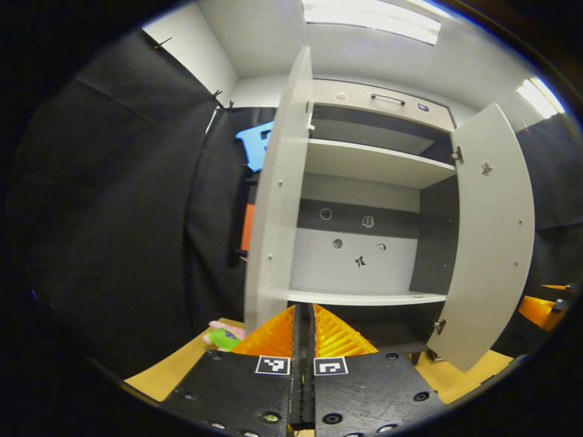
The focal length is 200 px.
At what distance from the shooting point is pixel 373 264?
2.064 ft

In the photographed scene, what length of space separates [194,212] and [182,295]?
16.92 inches

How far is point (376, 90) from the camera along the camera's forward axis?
16.54 inches

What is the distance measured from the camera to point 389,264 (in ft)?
2.043

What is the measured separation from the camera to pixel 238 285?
765mm

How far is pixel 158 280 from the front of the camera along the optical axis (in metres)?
0.597

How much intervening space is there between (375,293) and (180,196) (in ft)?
2.910

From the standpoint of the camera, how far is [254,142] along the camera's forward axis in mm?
873

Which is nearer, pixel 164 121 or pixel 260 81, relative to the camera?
pixel 164 121

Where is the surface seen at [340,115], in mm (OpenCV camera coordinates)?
(132, -338, 472)

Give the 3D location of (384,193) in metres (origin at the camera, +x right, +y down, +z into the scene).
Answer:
(0.330, -0.104, 0.630)

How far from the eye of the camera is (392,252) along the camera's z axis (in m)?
0.623

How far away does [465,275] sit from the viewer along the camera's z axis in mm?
304

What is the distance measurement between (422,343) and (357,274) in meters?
0.378

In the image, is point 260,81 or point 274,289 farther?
point 260,81

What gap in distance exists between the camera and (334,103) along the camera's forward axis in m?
0.423

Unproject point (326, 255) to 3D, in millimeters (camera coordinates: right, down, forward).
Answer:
(118, 143, 645)

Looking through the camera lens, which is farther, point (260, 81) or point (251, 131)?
point (260, 81)

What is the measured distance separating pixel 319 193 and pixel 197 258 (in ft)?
1.988

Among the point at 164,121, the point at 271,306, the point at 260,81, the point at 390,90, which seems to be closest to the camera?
the point at 271,306

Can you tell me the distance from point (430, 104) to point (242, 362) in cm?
73.1

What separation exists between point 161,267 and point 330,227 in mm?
678

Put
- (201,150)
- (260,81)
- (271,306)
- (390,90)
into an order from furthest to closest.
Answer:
1. (260,81)
2. (201,150)
3. (390,90)
4. (271,306)
